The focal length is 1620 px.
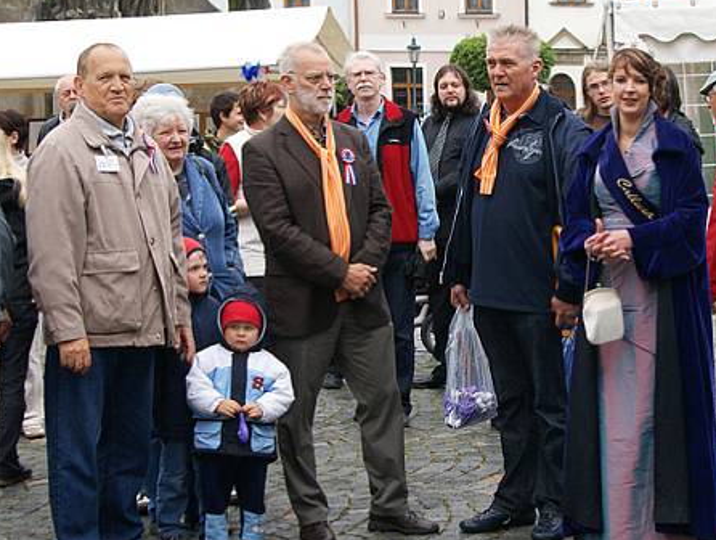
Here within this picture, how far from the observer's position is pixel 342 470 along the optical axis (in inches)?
322

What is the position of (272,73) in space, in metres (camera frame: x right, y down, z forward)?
(-0.78, -1.78, 14.80)

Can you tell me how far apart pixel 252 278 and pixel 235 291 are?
175 centimetres

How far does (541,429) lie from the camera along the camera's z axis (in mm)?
6799

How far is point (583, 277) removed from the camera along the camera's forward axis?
20.9 feet

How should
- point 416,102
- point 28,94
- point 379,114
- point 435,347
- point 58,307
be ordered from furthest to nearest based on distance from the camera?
point 416,102, point 28,94, point 435,347, point 379,114, point 58,307

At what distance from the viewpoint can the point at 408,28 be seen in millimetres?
56689

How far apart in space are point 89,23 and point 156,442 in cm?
1071

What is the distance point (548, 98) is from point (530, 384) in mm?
1222

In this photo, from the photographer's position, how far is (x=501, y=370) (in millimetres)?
6908

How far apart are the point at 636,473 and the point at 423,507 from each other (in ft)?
4.72

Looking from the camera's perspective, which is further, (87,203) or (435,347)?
(435,347)

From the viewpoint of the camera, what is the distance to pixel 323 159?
22.1ft

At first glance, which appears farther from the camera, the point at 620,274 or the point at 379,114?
the point at 379,114

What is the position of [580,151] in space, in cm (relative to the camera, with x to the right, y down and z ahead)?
(88, -47, 640)

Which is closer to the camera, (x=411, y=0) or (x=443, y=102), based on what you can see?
(x=443, y=102)

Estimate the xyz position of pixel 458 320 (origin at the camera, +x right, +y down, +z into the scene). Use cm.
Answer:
(52, 26, 845)

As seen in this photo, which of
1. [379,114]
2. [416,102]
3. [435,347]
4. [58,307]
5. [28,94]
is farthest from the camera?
[416,102]

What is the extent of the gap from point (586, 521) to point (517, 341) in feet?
3.11

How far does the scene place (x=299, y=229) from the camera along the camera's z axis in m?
6.65

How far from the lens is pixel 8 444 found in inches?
319

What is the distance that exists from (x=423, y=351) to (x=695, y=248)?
6683 mm

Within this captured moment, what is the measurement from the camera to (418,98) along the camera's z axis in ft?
185
